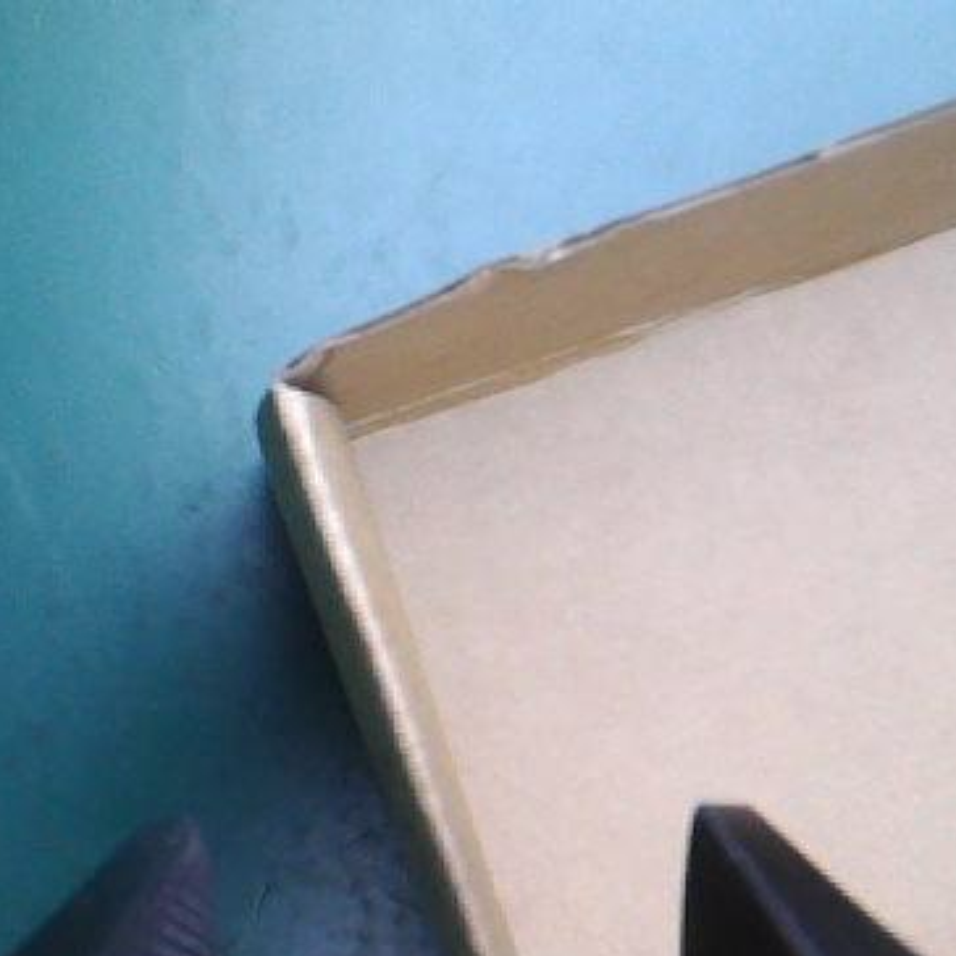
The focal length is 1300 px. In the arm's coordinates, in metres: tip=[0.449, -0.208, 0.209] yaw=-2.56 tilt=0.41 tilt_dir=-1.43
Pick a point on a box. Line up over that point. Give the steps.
Box: at (847, 492)
Where the gripper would land: (326, 735)
Error right in the image ≈ 0.102 m
Error up in the image ≈ 0.043 m
Image right, in the arm's axes = (cos(yaw), sin(yaw)) = (cos(-2.56), sin(-2.56)) = (-0.836, -0.549)
Image up, in the arm's axes = (-sin(yaw), cos(yaw)) = (0.549, -0.836)
Move = error right · image right + error up · image up = 0.102 · (-0.836, -0.549) + 0.043 · (0.549, -0.836) = (-0.062, -0.092) m
Target = tip + move = (0.449, -0.208) + (-0.062, -0.092) = (0.387, -0.300) m
Distance to move = √((-0.062)² + (-0.092)²) = 0.111 m
Lined up before the move (within 0.02 m)? 0.111 ≥ 0.02, so no
